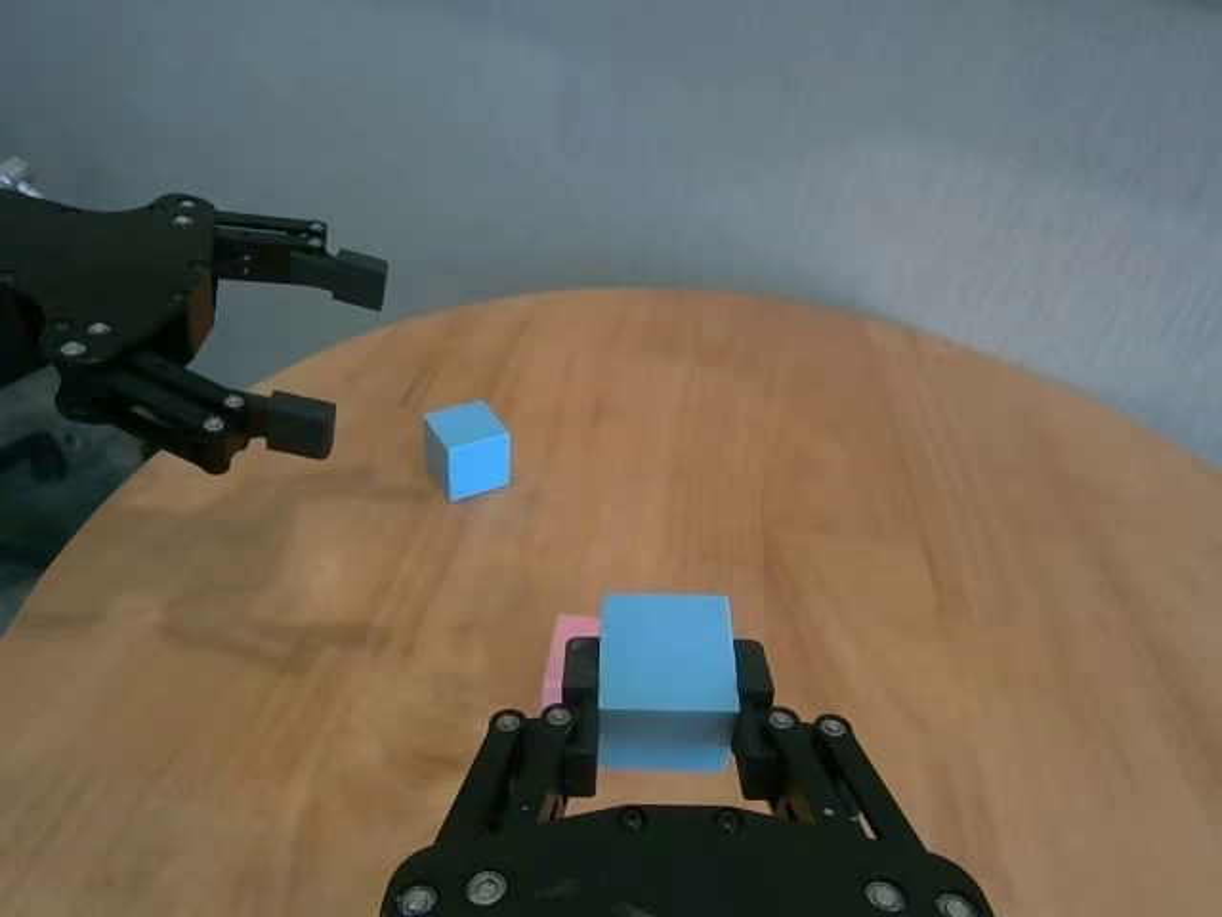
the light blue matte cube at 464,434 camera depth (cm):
33.5
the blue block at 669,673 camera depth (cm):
15.0
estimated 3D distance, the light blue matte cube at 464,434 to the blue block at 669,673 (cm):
20.8
